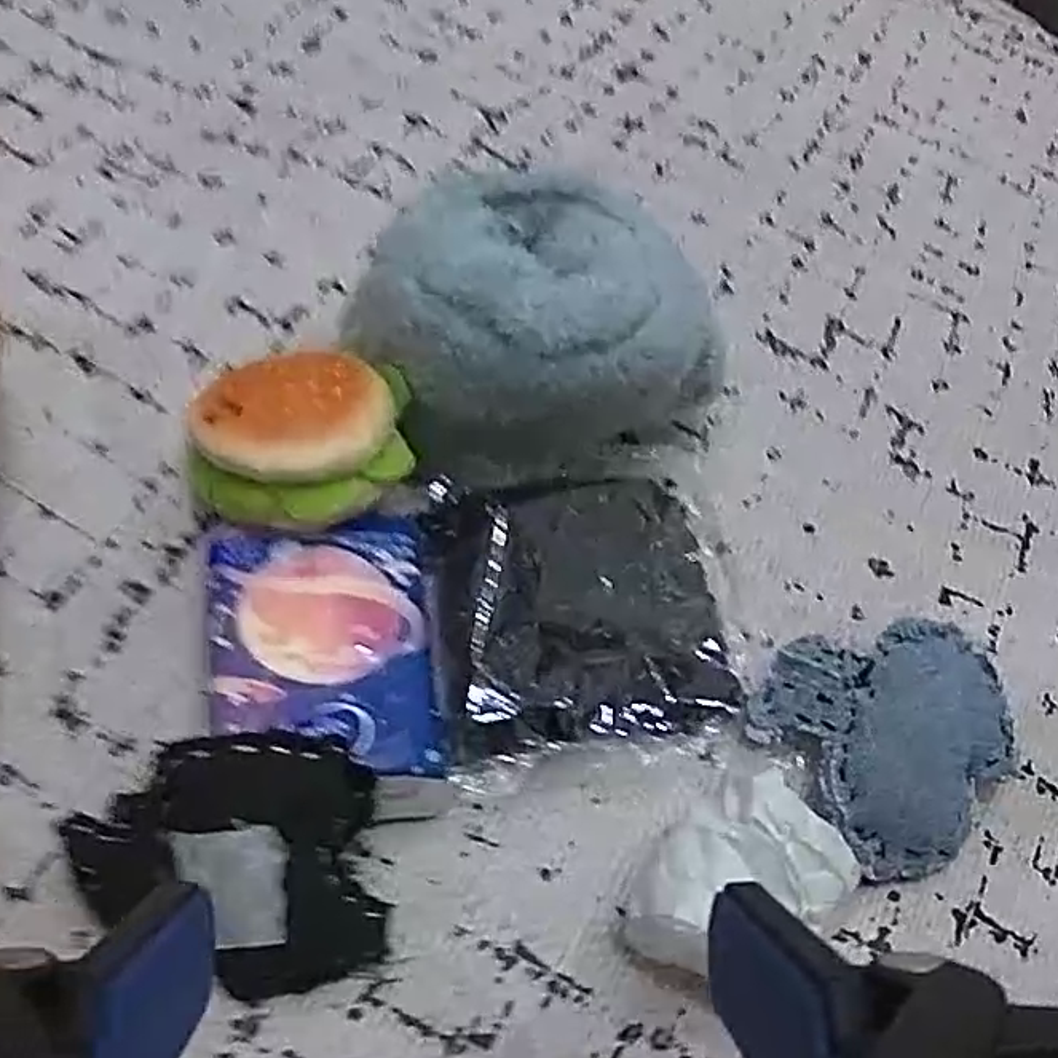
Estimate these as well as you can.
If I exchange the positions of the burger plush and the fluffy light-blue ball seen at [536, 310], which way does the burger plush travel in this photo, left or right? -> right
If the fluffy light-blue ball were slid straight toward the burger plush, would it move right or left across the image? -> left
